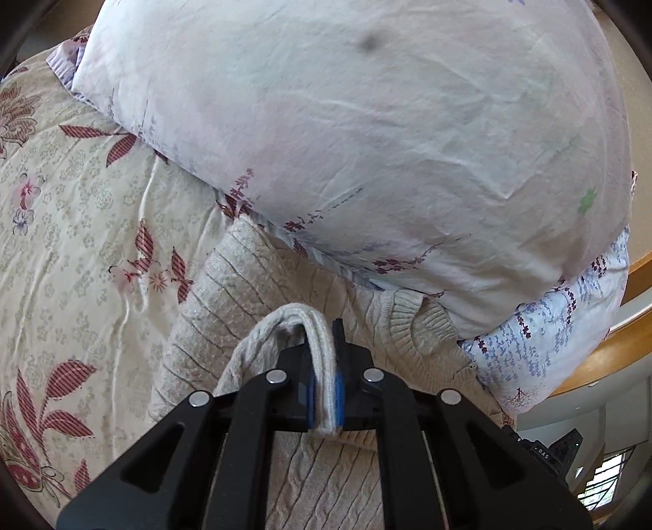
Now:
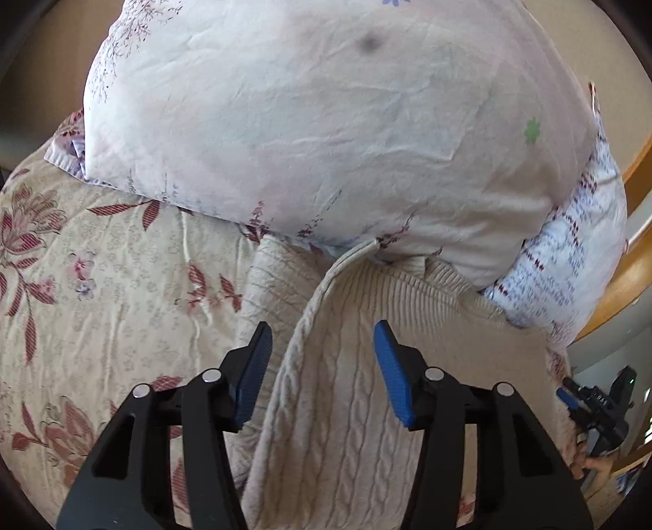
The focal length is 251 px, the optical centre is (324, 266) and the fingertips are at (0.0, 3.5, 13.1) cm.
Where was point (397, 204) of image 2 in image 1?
[424, 230]
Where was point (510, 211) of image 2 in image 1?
[532, 275]
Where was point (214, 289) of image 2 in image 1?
[160, 265]
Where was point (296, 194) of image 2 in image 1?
[301, 174]
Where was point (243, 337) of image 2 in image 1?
[178, 343]
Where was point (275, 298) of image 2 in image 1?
[230, 302]
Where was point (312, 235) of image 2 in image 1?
[302, 232]
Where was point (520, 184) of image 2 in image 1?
[552, 250]
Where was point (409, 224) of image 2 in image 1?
[425, 257]
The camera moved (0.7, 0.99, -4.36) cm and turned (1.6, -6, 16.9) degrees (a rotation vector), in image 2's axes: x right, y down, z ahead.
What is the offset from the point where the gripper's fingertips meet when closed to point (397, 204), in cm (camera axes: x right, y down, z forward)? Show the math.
In image 1: (424, 230)
Lens distortion: small
Without the rotation = (424, 230) rotated by (-1.6, 6, -16.9) degrees = (440, 203)
Parallax in x = 440 - 397 = 43 px
Pixels from centre = 440 - 324 = 116 px
Depth = (focal length × move right - pixels from centre × move ahead) / parallax = (251 × 0.7 - 116 × (-4.36)) / 43 = (175.7 - (-505.76)) / 43 = 681.46 / 43 = 15.8 cm
Right of the camera ≈ 4.9 cm
Down from the camera ≈ -4.1 cm
From the fingertips = (right, down, depth) - fingertips = (4.9, -4.1, 15.8) - (0.0, 3.5, 13.1) = (4.9, -7.6, 2.7) cm
Between the fingers? no
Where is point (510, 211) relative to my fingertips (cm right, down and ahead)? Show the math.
In image 1: (532, 275)
Lens distortion: too large to triangulate
Depth by eye ≈ 17.3 cm
Right of the camera ≈ 16.5 cm
Down from the camera ≈ -4.9 cm
From the fingertips = (right, down, depth) - fingertips = (16.5, -4.9, 17.3) - (0.0, 3.5, 13.1) = (16.5, -8.4, 4.2) cm
Between the fingers? no
